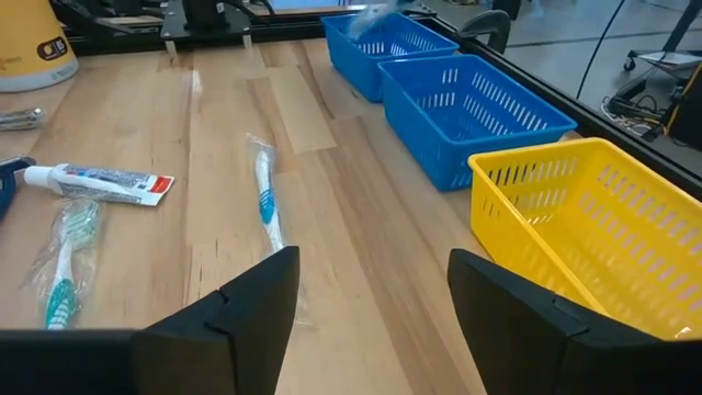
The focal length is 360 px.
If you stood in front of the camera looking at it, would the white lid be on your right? yes
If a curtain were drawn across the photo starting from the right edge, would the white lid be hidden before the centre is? no
